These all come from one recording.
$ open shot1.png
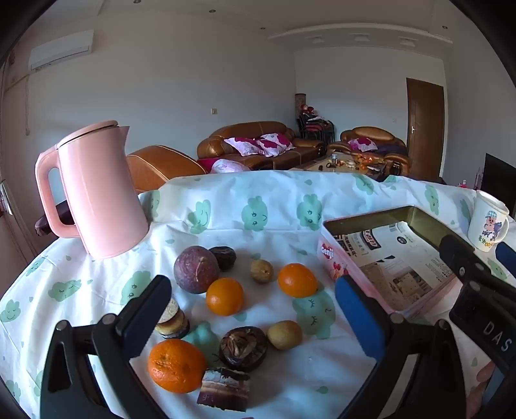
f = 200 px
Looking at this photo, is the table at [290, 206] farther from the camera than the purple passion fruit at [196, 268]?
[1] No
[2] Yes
2
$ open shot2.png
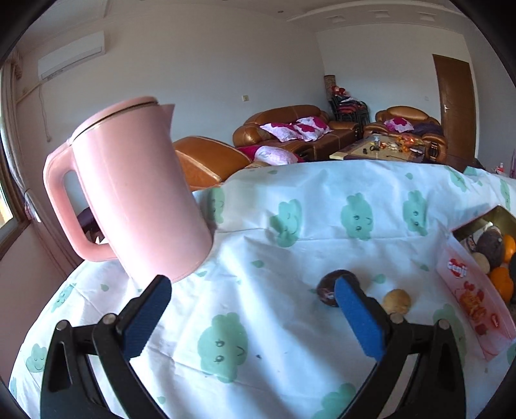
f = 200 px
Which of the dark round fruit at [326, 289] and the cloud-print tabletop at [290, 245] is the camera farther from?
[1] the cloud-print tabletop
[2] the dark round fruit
1
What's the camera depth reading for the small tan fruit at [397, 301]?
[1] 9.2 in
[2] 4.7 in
2
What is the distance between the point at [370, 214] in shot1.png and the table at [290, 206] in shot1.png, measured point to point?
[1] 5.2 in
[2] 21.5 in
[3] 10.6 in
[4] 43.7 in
1
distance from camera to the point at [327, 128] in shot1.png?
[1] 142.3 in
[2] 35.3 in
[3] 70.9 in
1
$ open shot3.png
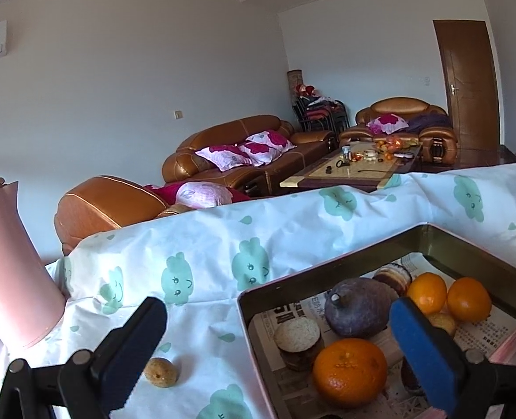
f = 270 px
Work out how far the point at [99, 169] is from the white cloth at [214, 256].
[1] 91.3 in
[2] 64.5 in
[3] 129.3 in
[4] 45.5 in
1
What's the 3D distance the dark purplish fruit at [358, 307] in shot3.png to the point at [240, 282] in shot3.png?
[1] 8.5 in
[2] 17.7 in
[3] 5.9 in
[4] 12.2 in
3
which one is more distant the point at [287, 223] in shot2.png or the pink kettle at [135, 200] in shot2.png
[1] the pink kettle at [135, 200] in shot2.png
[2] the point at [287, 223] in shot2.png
2
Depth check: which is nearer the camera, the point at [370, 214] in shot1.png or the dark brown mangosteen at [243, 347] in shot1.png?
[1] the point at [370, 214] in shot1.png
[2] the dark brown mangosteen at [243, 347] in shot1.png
2
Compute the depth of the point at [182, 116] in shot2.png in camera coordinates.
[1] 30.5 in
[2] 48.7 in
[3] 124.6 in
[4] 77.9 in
4
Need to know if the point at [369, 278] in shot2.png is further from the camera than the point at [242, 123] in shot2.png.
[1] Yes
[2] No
2
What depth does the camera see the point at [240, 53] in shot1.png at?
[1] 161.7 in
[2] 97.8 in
2
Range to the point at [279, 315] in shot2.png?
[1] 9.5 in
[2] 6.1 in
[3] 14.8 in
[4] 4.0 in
2
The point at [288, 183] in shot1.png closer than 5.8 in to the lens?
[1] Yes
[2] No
2
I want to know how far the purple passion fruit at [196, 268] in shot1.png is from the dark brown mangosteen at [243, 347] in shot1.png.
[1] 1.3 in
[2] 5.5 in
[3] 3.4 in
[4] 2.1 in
3
